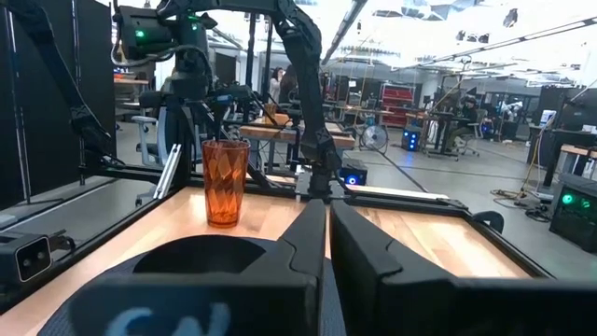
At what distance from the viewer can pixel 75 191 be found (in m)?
2.823

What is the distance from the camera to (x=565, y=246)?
247.5 cm

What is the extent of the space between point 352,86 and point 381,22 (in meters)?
1.080

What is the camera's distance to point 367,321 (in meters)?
0.064

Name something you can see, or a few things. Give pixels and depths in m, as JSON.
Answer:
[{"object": "mat", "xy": [93, 291], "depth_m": 0.034}]

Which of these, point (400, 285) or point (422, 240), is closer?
point (400, 285)

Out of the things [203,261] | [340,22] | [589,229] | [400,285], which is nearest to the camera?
[400,285]

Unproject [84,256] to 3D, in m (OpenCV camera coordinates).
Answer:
(-0.324, 0.139, 0.454)

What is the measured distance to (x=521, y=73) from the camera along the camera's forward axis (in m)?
4.697

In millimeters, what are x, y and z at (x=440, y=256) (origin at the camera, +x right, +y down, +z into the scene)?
(266, 169, 556)

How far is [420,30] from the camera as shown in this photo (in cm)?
475.6

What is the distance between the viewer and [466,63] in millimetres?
4842

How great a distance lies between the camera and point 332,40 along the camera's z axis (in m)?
4.737

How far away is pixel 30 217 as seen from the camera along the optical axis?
7.499 feet

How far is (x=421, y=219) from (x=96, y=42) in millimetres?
3300

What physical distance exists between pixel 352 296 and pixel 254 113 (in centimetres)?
238.0

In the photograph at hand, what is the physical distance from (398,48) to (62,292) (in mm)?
5316

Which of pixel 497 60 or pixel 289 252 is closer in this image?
pixel 289 252
